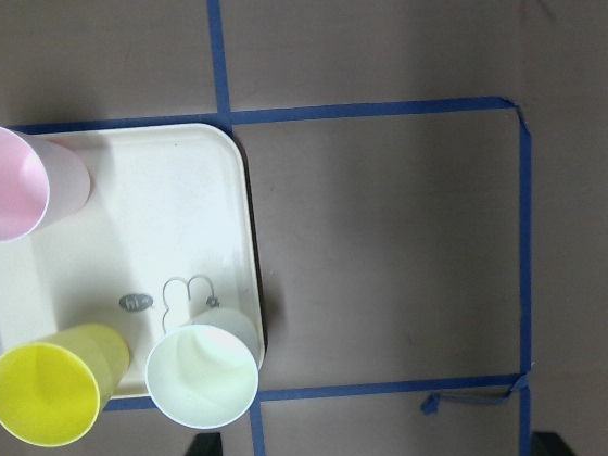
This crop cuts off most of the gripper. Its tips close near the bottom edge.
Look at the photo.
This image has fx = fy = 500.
The approach depth from the fingertips to the cup seen at column 52, row 384 is about 222 millimetres.
The lateral move that lines the hand up with the cup seen at column 52, row 384 is 238 millimetres to the left.
